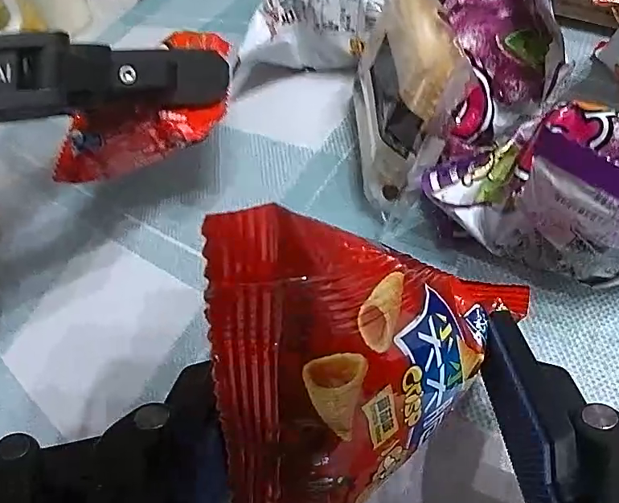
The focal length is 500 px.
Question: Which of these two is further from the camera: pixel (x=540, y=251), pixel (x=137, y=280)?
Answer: pixel (x=137, y=280)

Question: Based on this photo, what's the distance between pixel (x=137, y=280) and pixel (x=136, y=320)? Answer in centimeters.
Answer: around 2.0 cm

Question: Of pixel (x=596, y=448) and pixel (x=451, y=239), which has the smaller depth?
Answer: pixel (x=596, y=448)

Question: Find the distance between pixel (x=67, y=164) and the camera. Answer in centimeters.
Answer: around 19.7 cm

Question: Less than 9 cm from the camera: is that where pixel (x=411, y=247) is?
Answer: no

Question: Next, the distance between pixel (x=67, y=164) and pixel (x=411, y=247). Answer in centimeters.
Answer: around 15.0 cm

